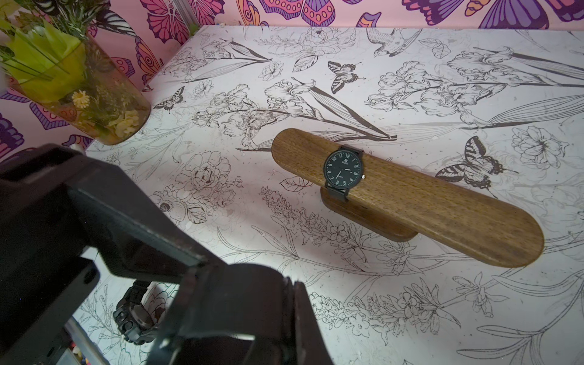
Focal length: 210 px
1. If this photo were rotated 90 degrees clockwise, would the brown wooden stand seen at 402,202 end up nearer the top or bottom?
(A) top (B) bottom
(B) bottom
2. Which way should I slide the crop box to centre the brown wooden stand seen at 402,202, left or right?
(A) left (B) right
(B) right
